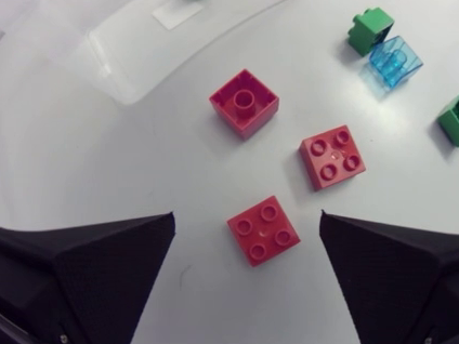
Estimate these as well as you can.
* **the red four-stud brick at [264, 230] distance from lens:** 133 millimetres.
* **the single-stud red brick at [243, 102] distance from lens:** 157 millimetres.
* **the red four-stud brick at [264, 230] real width:** 32 millimetres.
